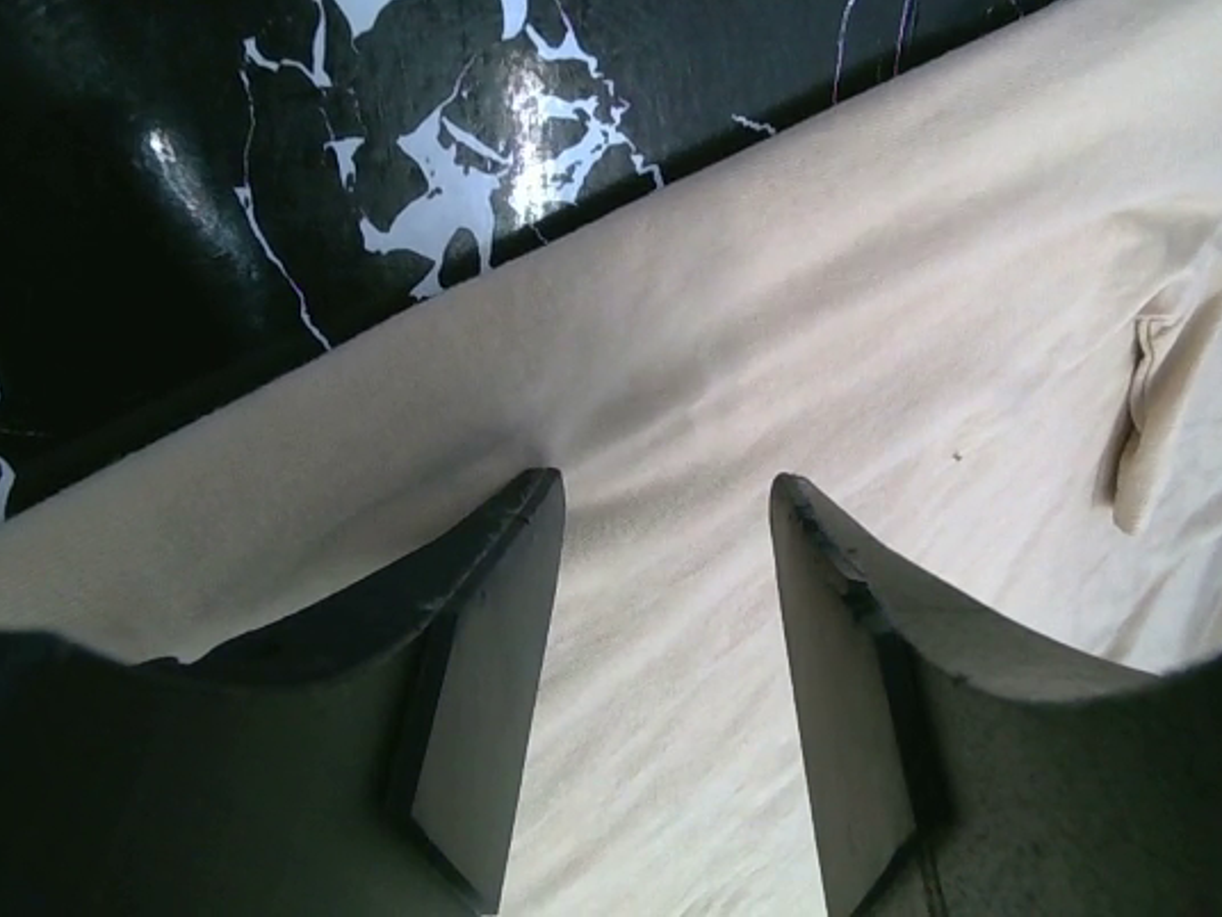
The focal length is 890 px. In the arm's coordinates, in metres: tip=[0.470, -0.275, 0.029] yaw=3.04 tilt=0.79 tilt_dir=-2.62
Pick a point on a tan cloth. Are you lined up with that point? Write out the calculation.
Tan cloth: at (917, 302)
Spot straight below the gripper: (606, 457)
Error right in the picture: about 0.083 m
Error up in the picture: about 0.012 m
Picture right, in the arm's axes = (cos(yaw), sin(yaw)) = (cos(3.04), sin(3.04)) = (-0.995, 0.101)
Picture up, in the arm's axes = (-sin(yaw), cos(yaw)) = (-0.101, -0.995)
Move = error right * picture right + error up * picture up = 0.083 * (-0.995, 0.101) + 0.012 * (-0.101, -0.995) = (-0.084, -0.004) m
Goal = tip + move = (0.470, -0.275) + (-0.084, -0.004) = (0.386, -0.279) m
Length of the move = sqrt((-0.084)^2 + (-0.004)^2) = 0.084 m
Lined up (within 0.02 m)? 0.084 >= 0.02, so no
